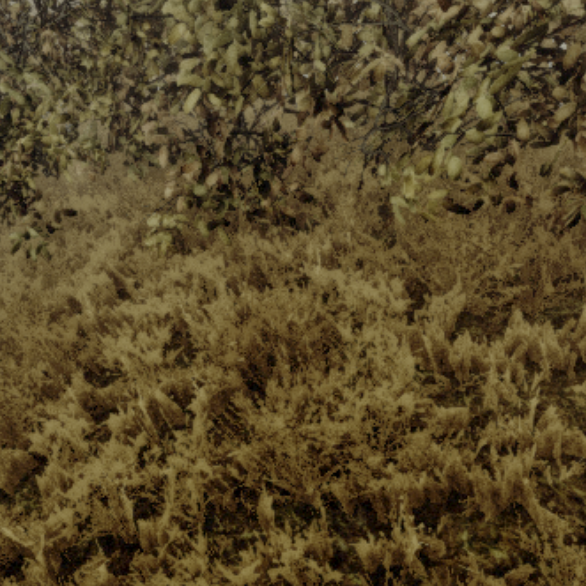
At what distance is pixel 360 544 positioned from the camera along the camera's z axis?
2826 millimetres

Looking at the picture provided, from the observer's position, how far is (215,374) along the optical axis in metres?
3.81

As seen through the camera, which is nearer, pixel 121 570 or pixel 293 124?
pixel 121 570

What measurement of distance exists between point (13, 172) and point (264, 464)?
9.03 ft

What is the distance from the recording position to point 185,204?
181 inches

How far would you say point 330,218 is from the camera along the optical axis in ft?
17.7

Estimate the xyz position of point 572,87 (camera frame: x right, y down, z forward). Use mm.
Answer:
(1698, -1289, 4030)

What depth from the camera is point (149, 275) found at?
5.19 m

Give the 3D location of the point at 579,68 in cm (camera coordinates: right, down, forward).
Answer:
(169, -137, 393)

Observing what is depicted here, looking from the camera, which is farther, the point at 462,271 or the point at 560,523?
the point at 462,271

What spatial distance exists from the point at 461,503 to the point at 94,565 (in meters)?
1.99

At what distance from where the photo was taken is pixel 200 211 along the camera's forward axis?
6.03 metres

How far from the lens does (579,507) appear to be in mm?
3045

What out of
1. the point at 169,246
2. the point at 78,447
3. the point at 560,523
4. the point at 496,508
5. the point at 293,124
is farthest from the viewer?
the point at 293,124

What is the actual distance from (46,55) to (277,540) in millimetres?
3899

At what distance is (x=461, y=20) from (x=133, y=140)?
354 cm

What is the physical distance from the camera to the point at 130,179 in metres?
6.00

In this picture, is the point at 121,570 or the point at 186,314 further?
the point at 186,314

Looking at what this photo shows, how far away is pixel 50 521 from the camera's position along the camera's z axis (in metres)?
2.85

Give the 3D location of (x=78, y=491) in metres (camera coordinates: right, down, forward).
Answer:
(-1.14, 1.05, 2.81)

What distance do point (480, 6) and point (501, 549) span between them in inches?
121

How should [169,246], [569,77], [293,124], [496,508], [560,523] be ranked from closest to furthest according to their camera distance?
[560,523]
[496,508]
[569,77]
[169,246]
[293,124]

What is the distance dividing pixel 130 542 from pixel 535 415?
245cm
